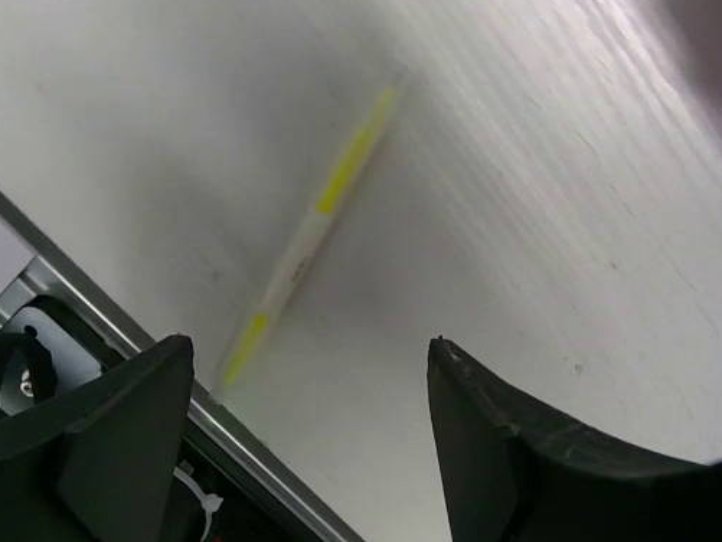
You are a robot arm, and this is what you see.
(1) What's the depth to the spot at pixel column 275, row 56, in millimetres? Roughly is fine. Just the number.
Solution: 180
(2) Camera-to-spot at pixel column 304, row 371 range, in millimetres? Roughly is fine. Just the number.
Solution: 233
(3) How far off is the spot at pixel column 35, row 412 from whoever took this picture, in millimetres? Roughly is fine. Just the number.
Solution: 90
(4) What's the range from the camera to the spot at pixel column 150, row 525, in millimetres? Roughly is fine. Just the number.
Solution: 114
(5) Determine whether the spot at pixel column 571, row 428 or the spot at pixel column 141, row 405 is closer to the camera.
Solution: spot at pixel column 571, row 428
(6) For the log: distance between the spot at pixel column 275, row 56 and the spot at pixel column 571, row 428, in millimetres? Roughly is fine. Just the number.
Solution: 143
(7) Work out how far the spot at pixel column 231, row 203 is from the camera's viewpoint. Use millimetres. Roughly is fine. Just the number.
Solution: 205
